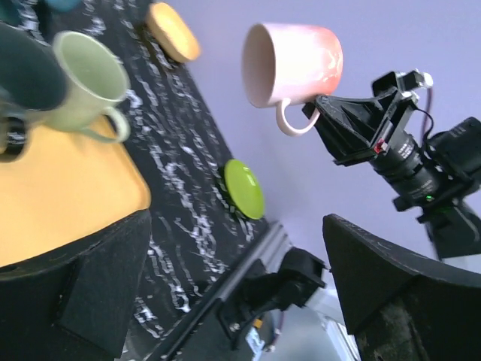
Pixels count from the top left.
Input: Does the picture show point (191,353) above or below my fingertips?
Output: below
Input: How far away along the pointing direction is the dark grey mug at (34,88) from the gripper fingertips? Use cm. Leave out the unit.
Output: 16.6
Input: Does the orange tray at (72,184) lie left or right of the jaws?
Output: left
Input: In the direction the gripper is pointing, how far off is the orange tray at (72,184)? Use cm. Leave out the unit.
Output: 14.1
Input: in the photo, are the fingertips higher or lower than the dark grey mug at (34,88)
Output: lower
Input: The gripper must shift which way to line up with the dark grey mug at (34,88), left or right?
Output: left
